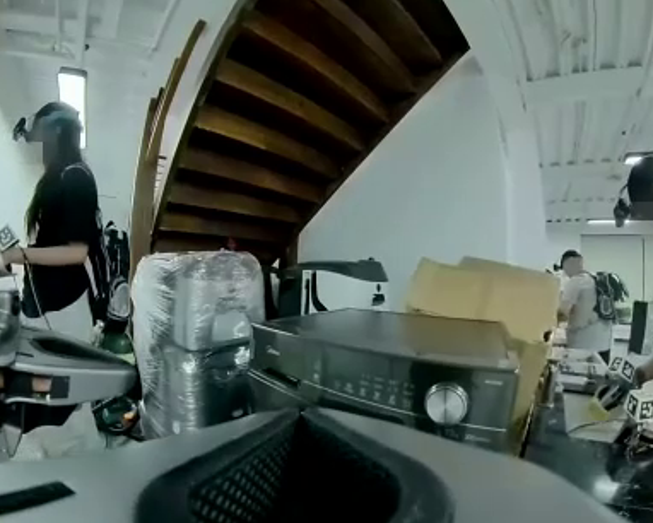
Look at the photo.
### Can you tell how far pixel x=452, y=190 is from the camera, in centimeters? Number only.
146.8

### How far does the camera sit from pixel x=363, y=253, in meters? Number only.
1.836

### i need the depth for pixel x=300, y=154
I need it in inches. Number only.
66.2

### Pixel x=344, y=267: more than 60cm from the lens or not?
yes

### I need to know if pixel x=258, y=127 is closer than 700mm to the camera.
no

